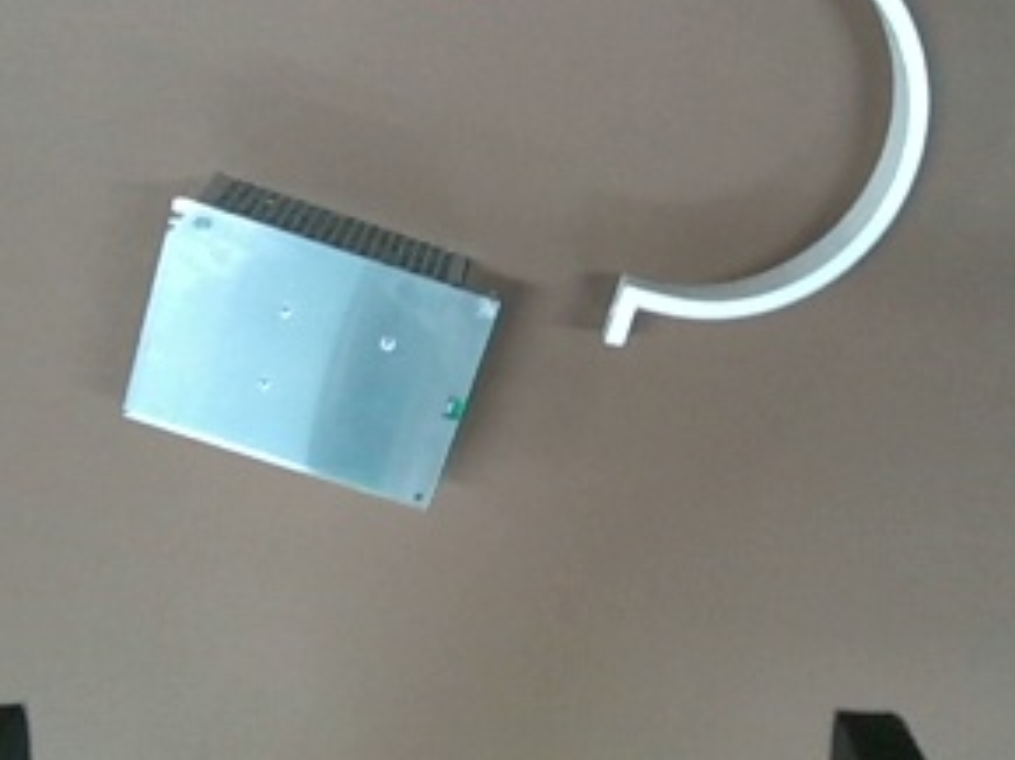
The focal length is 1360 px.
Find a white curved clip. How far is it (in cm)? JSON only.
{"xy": [848, 239], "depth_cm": 52.6}
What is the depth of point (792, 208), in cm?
54.1
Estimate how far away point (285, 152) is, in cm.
54.3
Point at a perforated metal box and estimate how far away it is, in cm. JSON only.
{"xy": [313, 341], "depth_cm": 53.0}
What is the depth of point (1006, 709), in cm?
62.1
